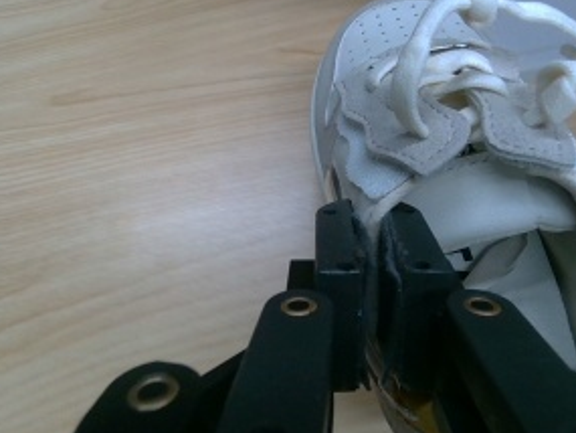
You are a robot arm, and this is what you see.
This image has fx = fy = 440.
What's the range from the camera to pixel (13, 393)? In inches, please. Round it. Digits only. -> 7
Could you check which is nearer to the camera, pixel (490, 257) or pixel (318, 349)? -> pixel (318, 349)
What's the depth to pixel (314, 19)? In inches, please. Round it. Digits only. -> 9
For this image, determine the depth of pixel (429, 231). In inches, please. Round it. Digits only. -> 4
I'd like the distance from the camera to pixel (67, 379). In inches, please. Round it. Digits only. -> 7
